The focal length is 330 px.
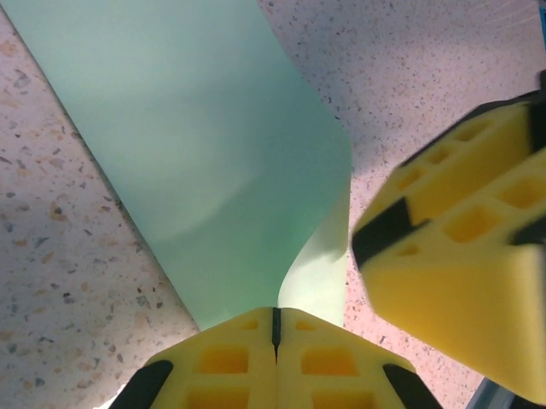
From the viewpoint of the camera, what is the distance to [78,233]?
100mm

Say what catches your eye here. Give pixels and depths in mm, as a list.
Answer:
- paper (197,145): 126 mm

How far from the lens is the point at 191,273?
12.1cm

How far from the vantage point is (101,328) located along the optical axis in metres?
0.101

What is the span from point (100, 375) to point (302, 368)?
0.073 meters

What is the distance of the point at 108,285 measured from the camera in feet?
0.341

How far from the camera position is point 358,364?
63 millimetres

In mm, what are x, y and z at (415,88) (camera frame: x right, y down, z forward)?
(99, -81, 229)

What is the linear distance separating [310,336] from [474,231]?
0.146 ft

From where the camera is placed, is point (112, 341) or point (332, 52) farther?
point (332, 52)

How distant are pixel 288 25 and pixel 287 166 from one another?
6.9 cm

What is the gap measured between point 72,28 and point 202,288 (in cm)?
9.6

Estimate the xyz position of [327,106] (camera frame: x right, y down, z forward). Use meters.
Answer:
(0.028, -0.051, 0.172)

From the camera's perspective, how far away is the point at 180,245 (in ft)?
0.391

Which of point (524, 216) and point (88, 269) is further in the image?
point (88, 269)

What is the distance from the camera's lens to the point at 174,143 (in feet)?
0.394

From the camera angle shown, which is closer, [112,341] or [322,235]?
[112,341]

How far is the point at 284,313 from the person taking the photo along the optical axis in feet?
0.278
